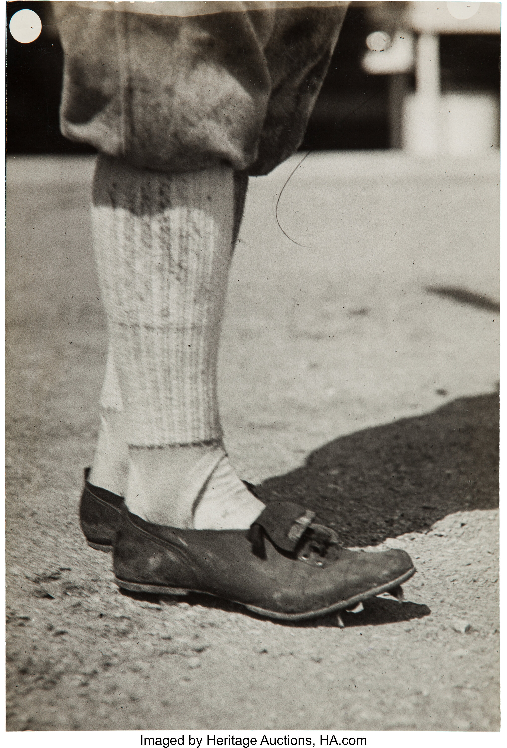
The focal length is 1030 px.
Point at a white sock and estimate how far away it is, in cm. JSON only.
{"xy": [170, 329], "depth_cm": 97.8}
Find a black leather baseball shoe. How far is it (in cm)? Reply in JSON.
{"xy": [256, 565], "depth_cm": 98.8}
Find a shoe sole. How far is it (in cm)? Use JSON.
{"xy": [263, 611], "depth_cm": 99.1}
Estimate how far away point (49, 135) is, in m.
1.129
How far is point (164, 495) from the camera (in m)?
1.005
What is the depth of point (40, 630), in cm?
99.3
